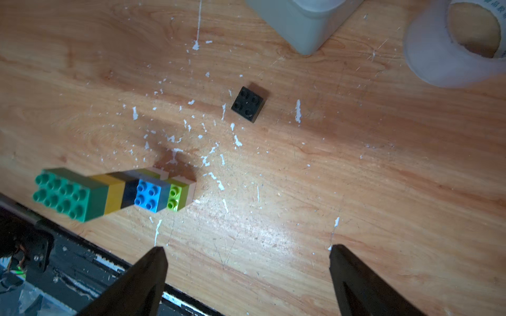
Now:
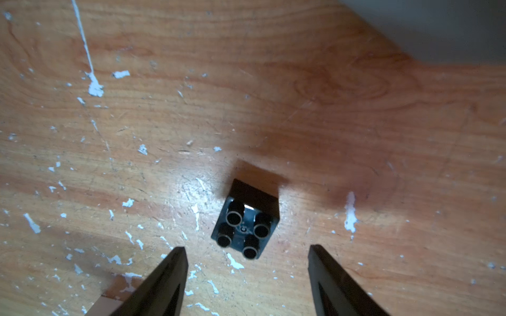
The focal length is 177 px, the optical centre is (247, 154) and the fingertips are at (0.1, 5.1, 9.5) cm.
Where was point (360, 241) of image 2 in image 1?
[303, 128]
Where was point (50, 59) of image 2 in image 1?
[181, 34]
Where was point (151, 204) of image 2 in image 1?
[203, 103]
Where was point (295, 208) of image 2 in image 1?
[272, 107]
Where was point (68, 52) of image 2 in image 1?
[190, 32]
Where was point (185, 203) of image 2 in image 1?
[219, 103]
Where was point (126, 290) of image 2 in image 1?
[169, 162]
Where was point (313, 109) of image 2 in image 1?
[283, 60]
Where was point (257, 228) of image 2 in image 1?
[246, 110]
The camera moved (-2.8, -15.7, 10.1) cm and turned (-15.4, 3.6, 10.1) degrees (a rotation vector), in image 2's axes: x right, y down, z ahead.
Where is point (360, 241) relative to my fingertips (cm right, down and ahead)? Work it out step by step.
Match in image 1: (303, 128)
Lens distortion: small
Corrected for the turn = (303, 128) rotated by (15.4, -3.6, -10.1) degrees = (285, 68)
Shift in y = 68 - 241 = -173 px
Pixels from centre = 68 - 154 = -86 px
Depth = (focal length × move down - pixels from centre × move ahead) / shift = (177 × (-15.7) - (-86) × 10.1) / (-173) = (-2778.9 - (-868.6)) / (-173) = -1910.3 / (-173) = 11.0 cm
Right of the camera ≈ 7.0 cm
Down from the camera ≈ 5.0 cm
From the fingertips = (right, down, depth) - fingertips = (7.0, 5.0, 11.0) - (0.1, 5.1, 9.5) = (6.9, -0.1, 1.5) cm
If I closed now, would that point be between the fingertips? no
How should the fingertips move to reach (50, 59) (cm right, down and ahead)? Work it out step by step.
Match in image 1: (181, 34)
Lens distortion: small, but non-square pixels can throw off triangulation
Depth ≈ 10.8 cm
Right of the camera ≈ -12.1 cm
Down from the camera ≈ -5.4 cm
From the fingertips = (right, down, depth) - fingertips = (-12.1, -5.4, 10.8) - (0.1, 5.1, 9.5) = (-12.2, -10.5, 1.3) cm
If I closed now, would that point be between the fingertips? no
